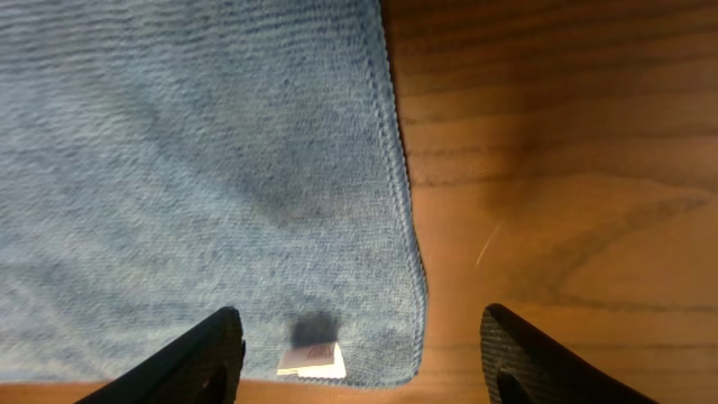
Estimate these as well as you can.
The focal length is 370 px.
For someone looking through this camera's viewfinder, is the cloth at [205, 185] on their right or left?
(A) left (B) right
A
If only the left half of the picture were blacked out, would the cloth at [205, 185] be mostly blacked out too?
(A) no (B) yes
B
